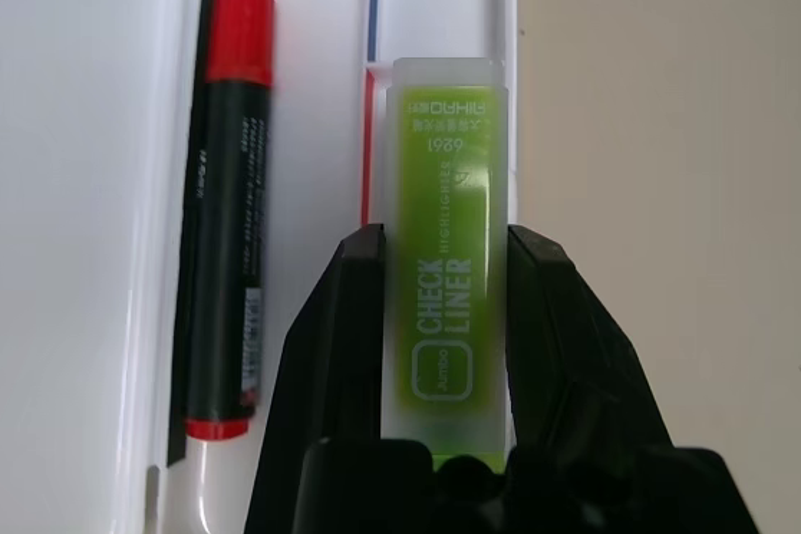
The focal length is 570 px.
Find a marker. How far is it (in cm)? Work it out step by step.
Position in the image: (223, 396)
Opposite edges: (199, 206), (262, 208)
Apparent size = √((262 − 199)² + (208 − 206)²) = 63 px
Real size ≈ 1.6 cm
Distance from the camera = focal length × real size / apparent size = 570 × 1.6 / 63 = 14.5 cm
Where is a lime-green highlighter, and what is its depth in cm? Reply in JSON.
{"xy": [447, 195], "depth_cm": 11.0}
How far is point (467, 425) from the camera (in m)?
0.106
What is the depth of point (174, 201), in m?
0.152
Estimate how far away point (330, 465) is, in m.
0.061
